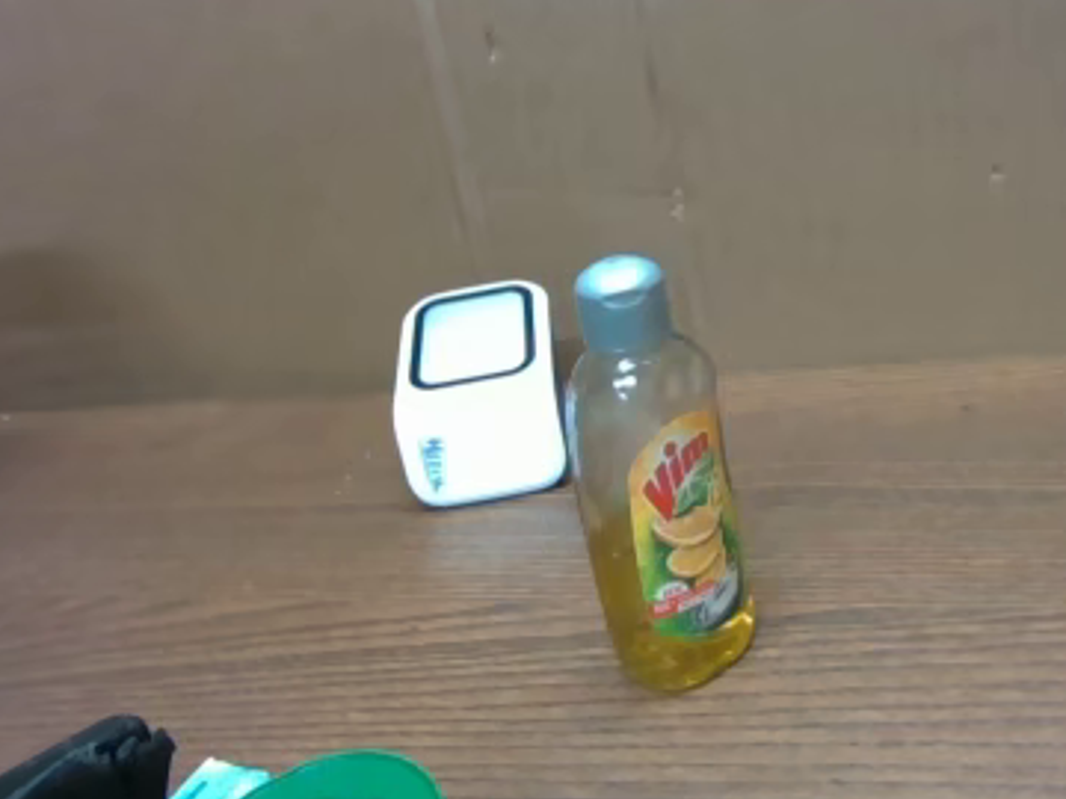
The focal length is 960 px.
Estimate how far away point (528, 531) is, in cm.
50.0
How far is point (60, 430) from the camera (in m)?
0.76
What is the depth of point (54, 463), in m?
0.70
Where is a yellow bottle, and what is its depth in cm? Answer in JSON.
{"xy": [641, 395], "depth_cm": 33.0}
